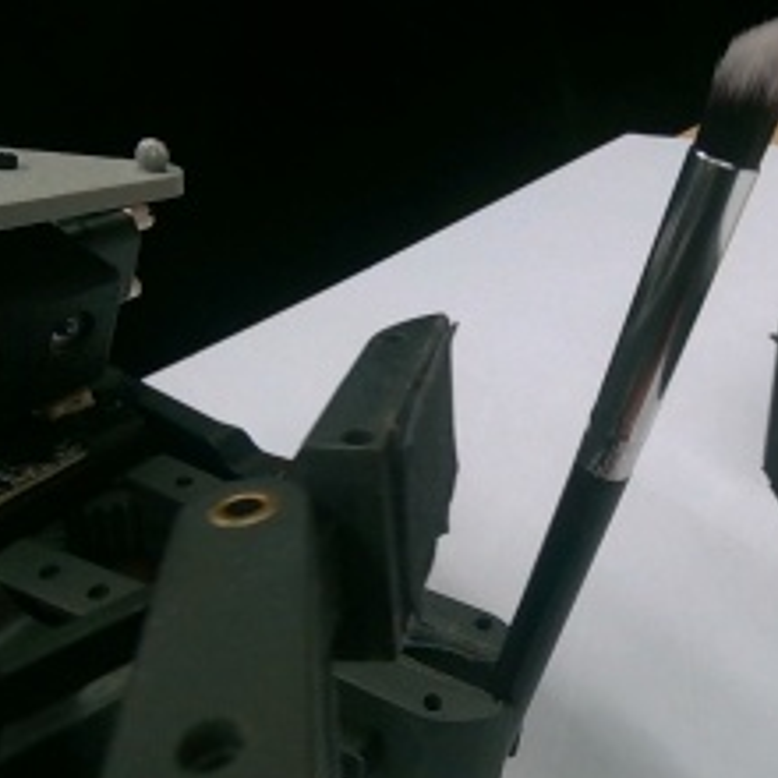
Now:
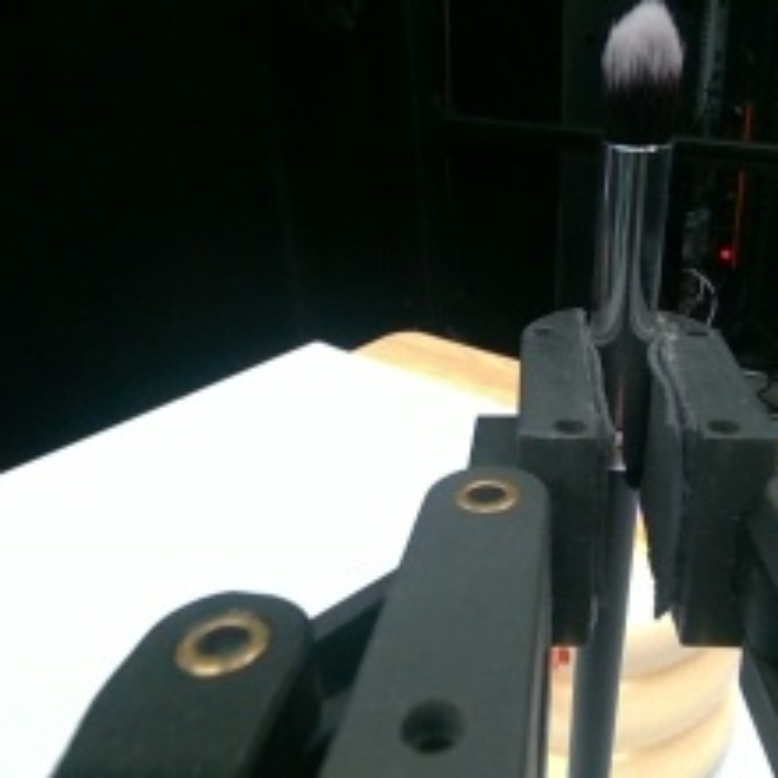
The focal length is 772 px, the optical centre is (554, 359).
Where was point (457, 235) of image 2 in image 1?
hidden
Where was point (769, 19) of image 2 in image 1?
out of view
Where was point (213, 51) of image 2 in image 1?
out of view
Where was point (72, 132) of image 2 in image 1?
[370, 11]
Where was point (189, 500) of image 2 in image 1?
[541, 261]
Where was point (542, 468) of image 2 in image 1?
on the gripper
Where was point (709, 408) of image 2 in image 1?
on the gripper
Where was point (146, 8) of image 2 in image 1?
out of view
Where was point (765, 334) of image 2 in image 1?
out of view
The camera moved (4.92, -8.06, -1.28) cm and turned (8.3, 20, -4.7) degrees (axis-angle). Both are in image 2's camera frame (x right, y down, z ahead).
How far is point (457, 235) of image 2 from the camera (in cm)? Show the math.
Match in image 1: hidden, so can't triangulate
Depth ≈ 159.9 cm
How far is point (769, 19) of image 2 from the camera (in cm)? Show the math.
Match in image 1: out of view, so can't triangulate
Depth ≈ 173.7 cm
